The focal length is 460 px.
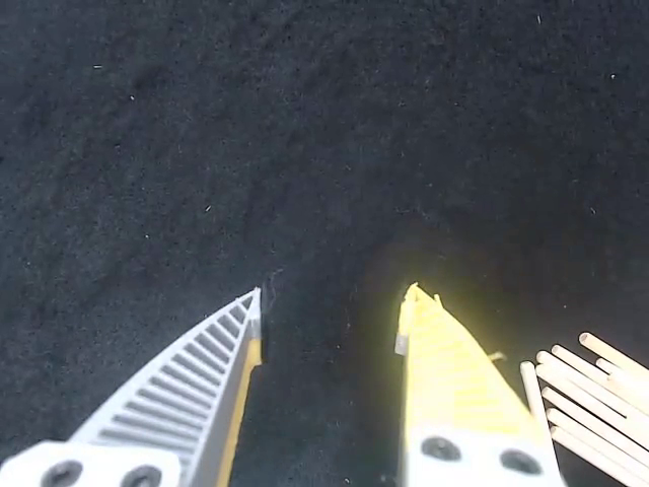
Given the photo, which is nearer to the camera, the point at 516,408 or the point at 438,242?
the point at 516,408

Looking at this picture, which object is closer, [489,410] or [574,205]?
[489,410]

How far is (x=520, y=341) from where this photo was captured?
0.194m

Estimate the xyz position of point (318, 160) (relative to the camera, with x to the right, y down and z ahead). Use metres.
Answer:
(0.003, -0.032, 0.194)

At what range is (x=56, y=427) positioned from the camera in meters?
0.182

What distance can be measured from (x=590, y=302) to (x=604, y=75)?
101mm

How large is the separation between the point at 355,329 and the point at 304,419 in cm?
4.2

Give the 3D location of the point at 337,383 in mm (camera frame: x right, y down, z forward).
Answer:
(10, 60, 189)

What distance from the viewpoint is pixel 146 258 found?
0.616 feet

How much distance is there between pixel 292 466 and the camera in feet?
0.610

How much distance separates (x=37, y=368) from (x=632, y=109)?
0.275 meters

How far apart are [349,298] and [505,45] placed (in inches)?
5.13

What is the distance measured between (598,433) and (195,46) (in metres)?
0.230

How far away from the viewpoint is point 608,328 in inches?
7.73

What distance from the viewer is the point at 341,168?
0.195 metres

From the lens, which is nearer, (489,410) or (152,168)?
(489,410)

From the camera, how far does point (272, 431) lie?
186 millimetres

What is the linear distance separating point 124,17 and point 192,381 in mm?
166

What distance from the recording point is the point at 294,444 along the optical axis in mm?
186

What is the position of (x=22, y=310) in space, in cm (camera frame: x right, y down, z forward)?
(-11.5, 2.9, 18.3)

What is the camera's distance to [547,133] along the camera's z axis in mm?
201
